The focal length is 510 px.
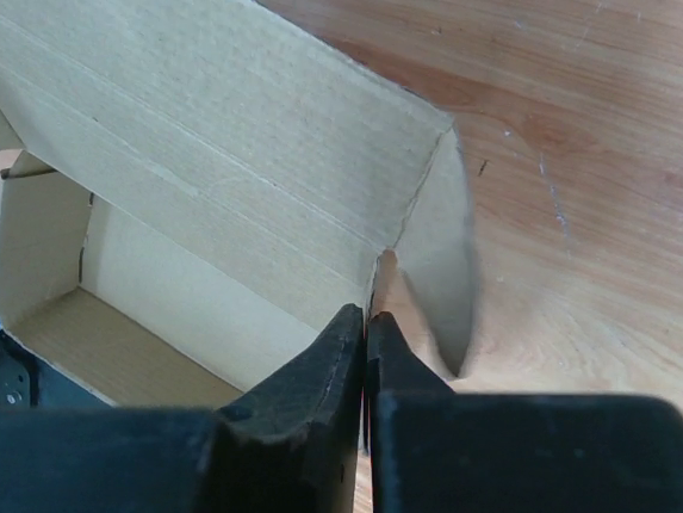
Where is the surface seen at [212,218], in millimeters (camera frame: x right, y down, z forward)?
(-44, -13, 180)

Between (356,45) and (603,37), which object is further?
(356,45)

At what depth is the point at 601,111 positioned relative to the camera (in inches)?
7.11

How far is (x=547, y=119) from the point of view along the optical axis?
19.1cm

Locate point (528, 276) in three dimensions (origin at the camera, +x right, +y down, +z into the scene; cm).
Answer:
(8.0, 0.8, 21.1)

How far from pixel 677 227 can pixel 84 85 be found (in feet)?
0.680

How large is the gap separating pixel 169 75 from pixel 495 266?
0.148 meters

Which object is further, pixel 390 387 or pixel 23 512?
pixel 390 387

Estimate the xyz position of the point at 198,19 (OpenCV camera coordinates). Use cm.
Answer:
(-3.1, -5.2, 11.5)

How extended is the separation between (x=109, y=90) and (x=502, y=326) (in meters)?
0.175

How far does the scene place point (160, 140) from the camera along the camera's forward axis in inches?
6.36

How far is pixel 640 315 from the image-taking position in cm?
19.3

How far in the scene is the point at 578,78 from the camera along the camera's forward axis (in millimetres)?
182

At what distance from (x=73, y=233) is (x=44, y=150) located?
99 mm

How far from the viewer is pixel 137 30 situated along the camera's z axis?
12.9 cm

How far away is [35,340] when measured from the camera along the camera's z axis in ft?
1.026

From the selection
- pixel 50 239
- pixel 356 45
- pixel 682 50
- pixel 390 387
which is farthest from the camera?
pixel 50 239

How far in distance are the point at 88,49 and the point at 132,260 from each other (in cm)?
18.0

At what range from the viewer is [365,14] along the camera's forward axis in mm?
216

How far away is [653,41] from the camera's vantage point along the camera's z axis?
166mm

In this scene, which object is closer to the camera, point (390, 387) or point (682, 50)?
point (390, 387)

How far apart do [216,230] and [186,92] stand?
2.35 inches

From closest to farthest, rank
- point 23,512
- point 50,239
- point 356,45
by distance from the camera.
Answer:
point 23,512 → point 356,45 → point 50,239
